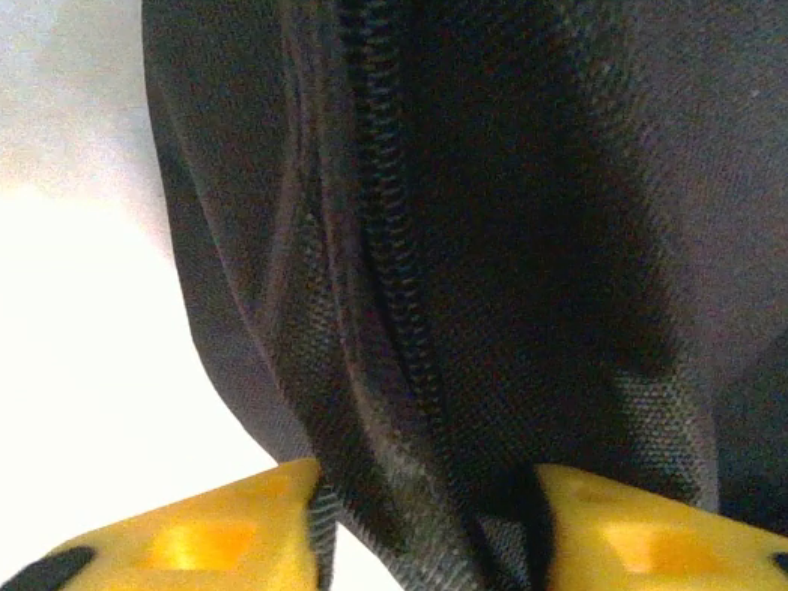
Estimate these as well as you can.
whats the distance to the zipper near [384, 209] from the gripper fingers 2.0 in
